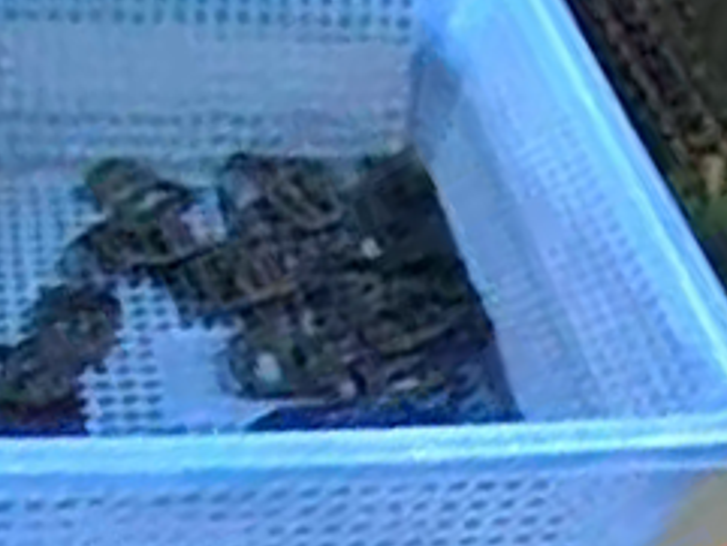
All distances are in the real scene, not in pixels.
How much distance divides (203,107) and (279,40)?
0.038 metres

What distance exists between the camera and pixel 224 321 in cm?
65.8

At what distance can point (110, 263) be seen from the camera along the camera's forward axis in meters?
0.688

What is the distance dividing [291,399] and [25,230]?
13.2 cm

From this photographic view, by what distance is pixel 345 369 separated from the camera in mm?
644

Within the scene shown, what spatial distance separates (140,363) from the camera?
643 mm

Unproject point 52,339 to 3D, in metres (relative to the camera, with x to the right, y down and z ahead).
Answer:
(-0.104, 0.022, 0.646)

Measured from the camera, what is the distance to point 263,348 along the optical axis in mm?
647

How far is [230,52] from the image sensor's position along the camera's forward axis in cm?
73.1

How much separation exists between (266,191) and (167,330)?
0.309ft

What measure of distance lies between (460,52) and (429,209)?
6.1cm

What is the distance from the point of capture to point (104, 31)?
71.6 centimetres

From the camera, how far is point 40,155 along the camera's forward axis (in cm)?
71.9

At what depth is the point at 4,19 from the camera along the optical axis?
704 mm

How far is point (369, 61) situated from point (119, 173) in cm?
10.5

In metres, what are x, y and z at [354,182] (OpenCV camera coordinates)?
(-0.003, -0.035, 0.740)

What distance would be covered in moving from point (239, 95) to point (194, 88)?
0.018 meters

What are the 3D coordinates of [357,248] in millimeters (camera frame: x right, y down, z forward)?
(-2, -9, 710)
